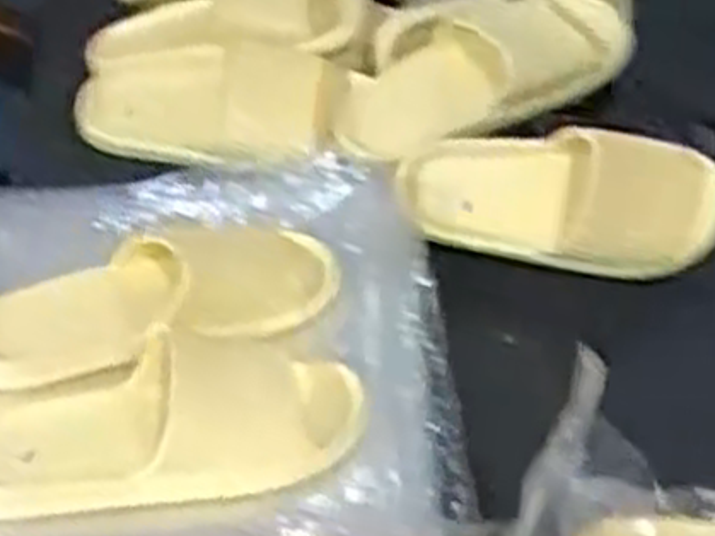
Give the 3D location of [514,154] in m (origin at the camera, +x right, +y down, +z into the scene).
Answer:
(0.121, -0.088, 1.028)

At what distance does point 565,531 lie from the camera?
0.633m

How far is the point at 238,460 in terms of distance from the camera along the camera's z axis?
0.834 metres

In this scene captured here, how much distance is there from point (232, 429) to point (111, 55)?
20.92 inches

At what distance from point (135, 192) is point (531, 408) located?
351 millimetres

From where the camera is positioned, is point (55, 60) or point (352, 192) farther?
point (55, 60)

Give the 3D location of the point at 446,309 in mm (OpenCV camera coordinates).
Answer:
(69, 32, 1026)

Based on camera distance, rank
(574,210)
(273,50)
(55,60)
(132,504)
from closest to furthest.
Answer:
1. (132,504)
2. (574,210)
3. (273,50)
4. (55,60)

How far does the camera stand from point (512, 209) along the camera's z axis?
103.5cm

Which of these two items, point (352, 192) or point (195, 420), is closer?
point (195, 420)

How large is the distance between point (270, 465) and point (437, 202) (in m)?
0.296

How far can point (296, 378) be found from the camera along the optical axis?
0.889 metres

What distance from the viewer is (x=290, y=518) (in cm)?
82.1

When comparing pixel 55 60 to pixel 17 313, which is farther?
pixel 55 60

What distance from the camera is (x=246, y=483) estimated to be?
82.8 cm

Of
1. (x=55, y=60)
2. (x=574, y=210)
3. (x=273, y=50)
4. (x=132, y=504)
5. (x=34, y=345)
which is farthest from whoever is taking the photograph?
(x=55, y=60)

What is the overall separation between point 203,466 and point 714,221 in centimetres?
44.8

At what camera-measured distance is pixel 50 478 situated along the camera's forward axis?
84.2 centimetres

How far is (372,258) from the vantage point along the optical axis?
3.237 feet

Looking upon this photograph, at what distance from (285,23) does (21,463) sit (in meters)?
0.501

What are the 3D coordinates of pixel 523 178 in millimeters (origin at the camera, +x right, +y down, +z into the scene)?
(129, -70, 1033)

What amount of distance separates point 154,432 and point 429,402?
0.192 metres

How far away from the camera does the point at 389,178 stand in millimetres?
1066
